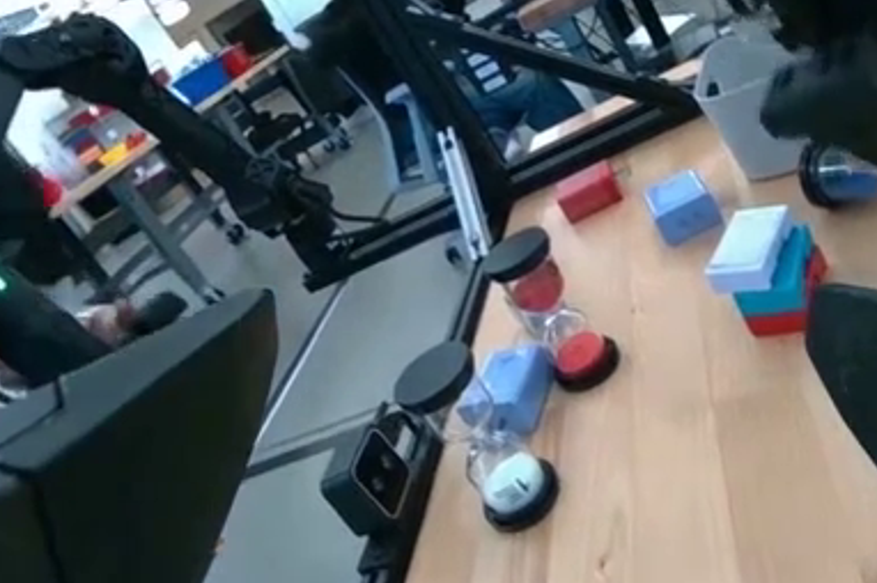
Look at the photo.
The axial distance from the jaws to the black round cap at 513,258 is 33 cm.
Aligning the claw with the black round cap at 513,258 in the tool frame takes 1 cm right and 15 cm down.
